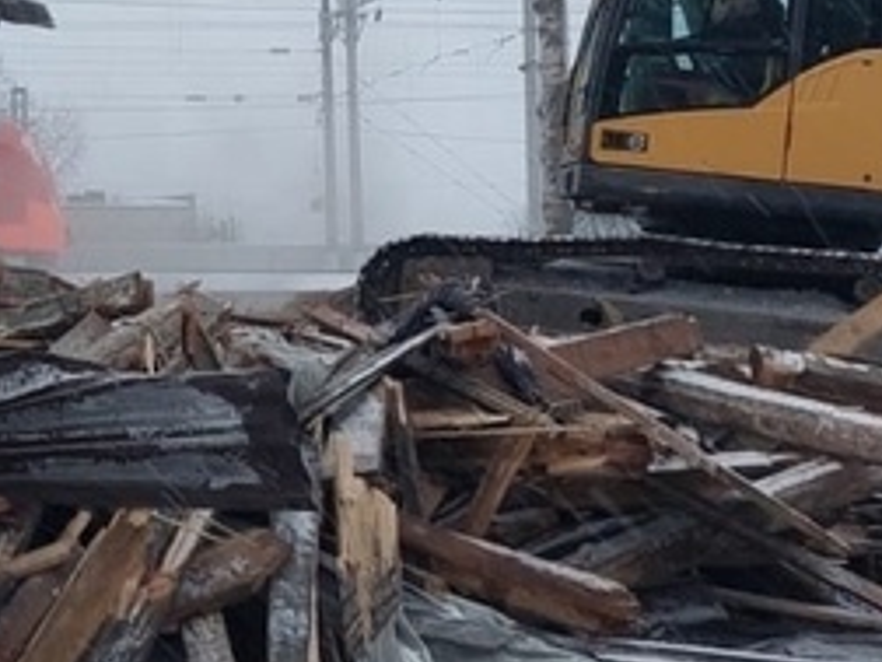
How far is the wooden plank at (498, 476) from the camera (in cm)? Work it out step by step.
Endpoints: (525, 428), (467, 535)
Real size ≈ 35.0 cm
Size in pixels = √((525 - 467)² + (535 - 428)²) = 122 px
Focal length ≈ 2110 px
Distance = focal length × real size / size in pixels = 2110 × 35.0 / 122 = 605.3 cm
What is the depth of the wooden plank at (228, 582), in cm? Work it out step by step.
Endpoints: (172, 594), (288, 548)
Real size ≈ 30.0 cm
Size in pixels = √((288 - 172)² + (594 - 548)²) = 125 px
Distance = focal length × real size / size in pixels = 2110 × 30.0 / 125 = 506.4 cm
